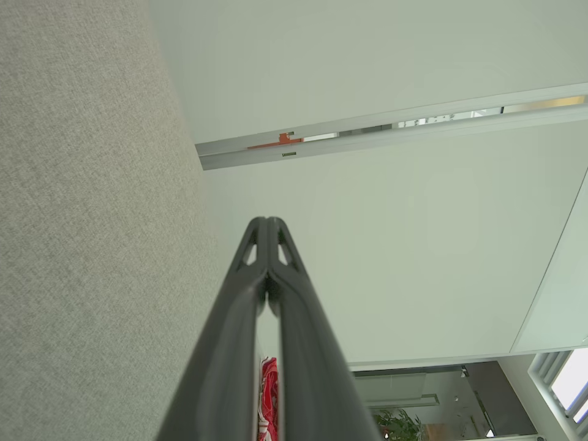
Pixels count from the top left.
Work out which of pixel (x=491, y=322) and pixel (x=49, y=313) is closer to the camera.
pixel (x=49, y=313)
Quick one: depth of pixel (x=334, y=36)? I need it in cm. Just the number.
62
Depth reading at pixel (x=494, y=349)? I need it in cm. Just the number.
126
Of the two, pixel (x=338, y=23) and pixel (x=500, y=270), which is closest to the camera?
pixel (x=338, y=23)
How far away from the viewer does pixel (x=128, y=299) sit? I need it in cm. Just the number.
22
